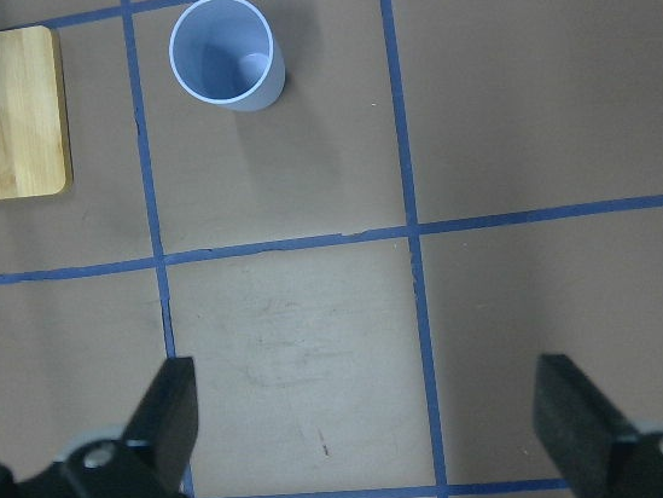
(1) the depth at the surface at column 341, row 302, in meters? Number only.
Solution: 0.518
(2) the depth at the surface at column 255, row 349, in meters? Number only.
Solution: 0.531
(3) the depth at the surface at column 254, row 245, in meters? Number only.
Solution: 0.523
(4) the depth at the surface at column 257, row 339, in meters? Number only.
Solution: 0.530
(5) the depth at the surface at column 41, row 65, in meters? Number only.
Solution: 0.521
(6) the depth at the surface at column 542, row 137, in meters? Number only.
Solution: 0.484
